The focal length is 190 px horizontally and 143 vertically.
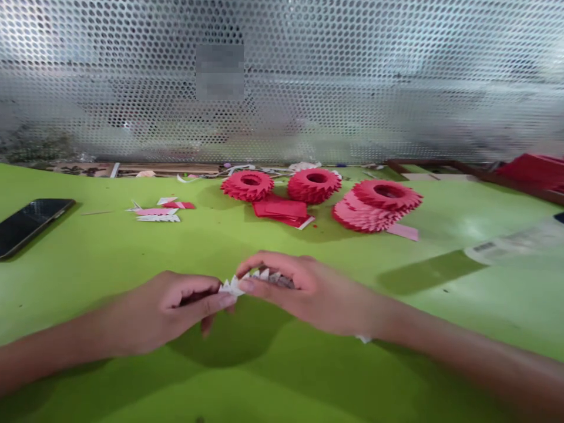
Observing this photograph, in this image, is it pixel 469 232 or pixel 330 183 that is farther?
pixel 469 232

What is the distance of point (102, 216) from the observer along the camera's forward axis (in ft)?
0.90

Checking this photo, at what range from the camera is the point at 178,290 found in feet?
0.51

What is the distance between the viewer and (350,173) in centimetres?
60.5

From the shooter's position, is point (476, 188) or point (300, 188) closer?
point (300, 188)

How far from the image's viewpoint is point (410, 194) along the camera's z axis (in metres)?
0.35

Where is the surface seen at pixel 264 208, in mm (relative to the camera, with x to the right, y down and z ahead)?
(-36, -9, 363)

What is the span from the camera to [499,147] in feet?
3.25

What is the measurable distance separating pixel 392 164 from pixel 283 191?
0.38 m

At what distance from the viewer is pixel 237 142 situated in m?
0.73

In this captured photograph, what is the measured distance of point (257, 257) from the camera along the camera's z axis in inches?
7.79

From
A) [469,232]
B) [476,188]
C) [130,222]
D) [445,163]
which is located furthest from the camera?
[445,163]

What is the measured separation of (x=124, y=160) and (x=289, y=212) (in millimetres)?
483

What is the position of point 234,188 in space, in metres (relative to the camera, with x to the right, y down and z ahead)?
(-0.094, -0.059, 0.354)

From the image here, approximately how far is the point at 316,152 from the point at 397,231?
0.59m

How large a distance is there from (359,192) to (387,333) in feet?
0.80

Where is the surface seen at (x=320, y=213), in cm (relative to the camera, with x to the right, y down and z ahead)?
(7.2, 0.4, 41.1)

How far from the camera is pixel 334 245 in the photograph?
1.123 ft

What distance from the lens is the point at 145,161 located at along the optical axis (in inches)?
17.82

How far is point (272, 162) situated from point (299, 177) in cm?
22.6

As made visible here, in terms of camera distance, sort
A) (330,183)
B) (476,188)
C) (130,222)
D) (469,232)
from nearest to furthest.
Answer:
(130,222), (330,183), (469,232), (476,188)

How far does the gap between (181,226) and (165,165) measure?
30.9 centimetres
